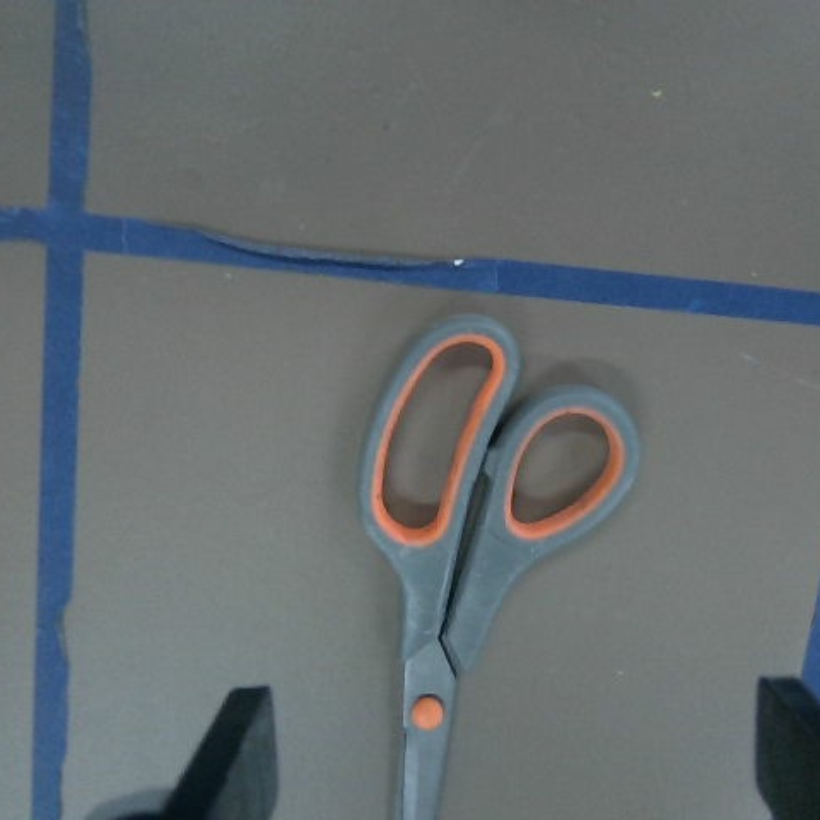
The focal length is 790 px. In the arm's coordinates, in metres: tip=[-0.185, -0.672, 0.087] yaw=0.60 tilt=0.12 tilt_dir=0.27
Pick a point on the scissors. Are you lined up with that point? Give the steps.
Scissors: at (475, 530)
Where the gripper would land: (465, 574)
Error right in the image ≈ 0.003 m
Error up in the image ≈ 0.014 m
Image right, in the arm's axes = (cos(yaw), sin(yaw)) = (cos(0.60), sin(0.60)) = (0.825, 0.565)
Image up, in the arm's axes = (-sin(yaw), cos(yaw)) = (-0.565, 0.825)
Move = error right × image right + error up × image up = 0.003 × (0.825, 0.565) + 0.014 × (-0.565, 0.825) = (-0.005, 0.013) m
Target = tip + move = (-0.185, -0.672) + (-0.005, 0.013) = (-0.190, -0.659) m
Length of the move = √((-0.005)² + 0.013²) = 0.014 m
Lined up (within 0.02 m)? 0.014 < 0.02, so yes
